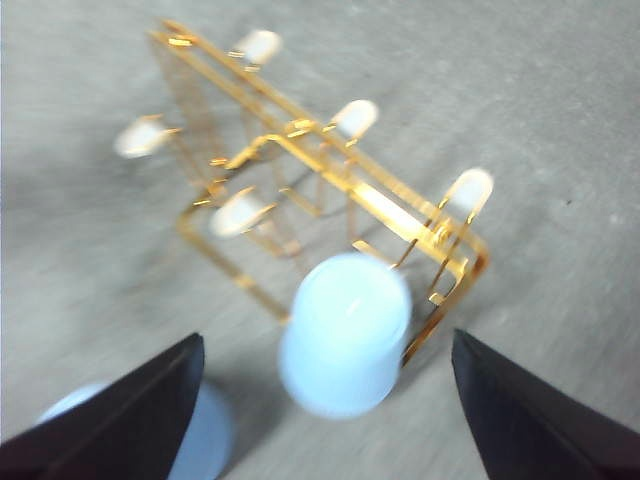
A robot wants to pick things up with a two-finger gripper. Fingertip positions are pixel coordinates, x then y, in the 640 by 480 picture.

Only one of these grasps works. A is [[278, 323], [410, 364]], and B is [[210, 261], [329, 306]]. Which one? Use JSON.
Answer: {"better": "A", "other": "finger_hits_object"}

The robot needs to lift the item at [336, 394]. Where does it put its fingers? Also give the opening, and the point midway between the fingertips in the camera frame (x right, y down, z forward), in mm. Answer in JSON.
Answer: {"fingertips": [[271, 319], [420, 355]], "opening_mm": 78, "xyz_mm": [8, 51, 231]}

